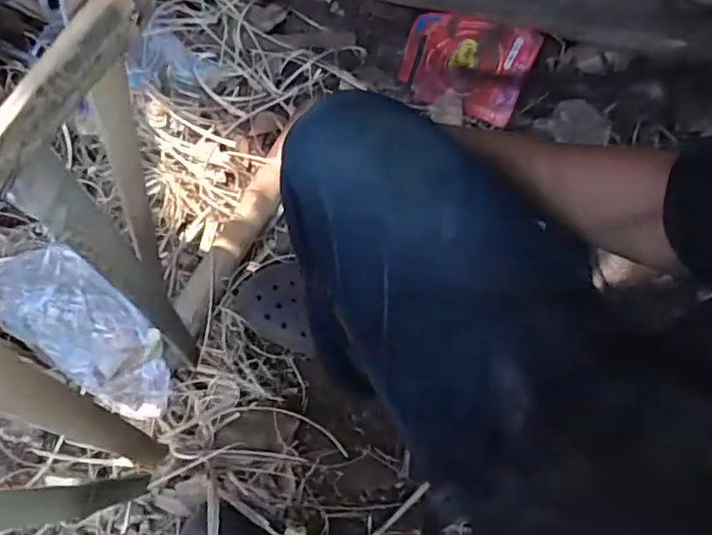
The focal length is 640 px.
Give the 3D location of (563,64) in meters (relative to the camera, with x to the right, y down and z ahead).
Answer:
(0.305, -0.300, 0.966)

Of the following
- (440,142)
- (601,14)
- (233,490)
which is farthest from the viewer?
(601,14)

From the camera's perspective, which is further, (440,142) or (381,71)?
(381,71)

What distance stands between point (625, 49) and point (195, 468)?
2.739 feet

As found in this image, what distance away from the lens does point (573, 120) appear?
3.220 ft

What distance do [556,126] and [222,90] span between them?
503 millimetres

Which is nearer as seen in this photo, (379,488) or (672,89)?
(379,488)

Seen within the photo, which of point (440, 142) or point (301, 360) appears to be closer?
point (440, 142)

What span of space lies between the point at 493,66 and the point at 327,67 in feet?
0.803

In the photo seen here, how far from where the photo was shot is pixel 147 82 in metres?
0.896

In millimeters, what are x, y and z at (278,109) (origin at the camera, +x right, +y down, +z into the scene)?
(-117, -235, 942)

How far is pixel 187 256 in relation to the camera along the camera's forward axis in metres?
0.838

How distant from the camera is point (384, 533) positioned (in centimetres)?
79.1

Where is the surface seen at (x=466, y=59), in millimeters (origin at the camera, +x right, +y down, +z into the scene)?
(162, -308, 954)

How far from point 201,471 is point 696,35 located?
35.37 inches

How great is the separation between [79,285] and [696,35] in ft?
2.980

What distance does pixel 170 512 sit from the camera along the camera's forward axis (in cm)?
75.8

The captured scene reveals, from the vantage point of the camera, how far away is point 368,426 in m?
0.828

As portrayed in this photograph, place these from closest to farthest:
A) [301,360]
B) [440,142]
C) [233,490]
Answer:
[440,142], [233,490], [301,360]

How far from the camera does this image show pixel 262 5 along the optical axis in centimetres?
96.5

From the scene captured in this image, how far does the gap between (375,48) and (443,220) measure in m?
0.586

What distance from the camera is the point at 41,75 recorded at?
0.576 feet

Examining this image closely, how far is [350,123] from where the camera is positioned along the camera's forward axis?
441 mm
